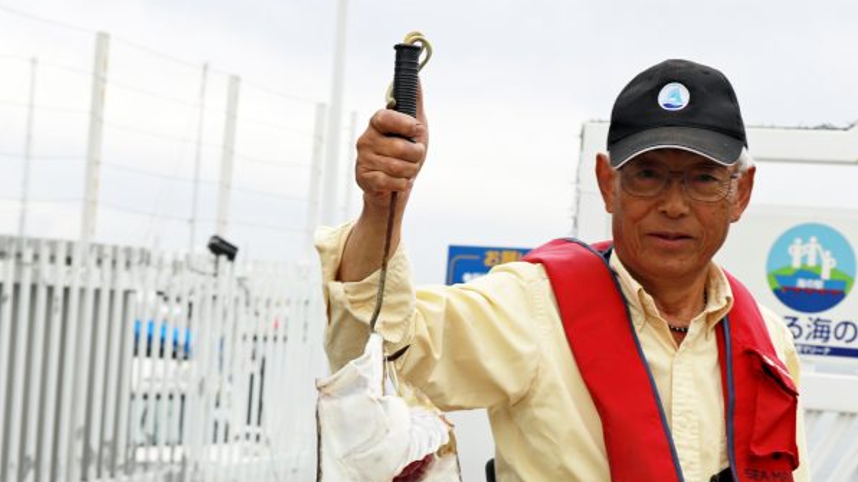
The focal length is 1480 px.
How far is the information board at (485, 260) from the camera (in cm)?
674.2
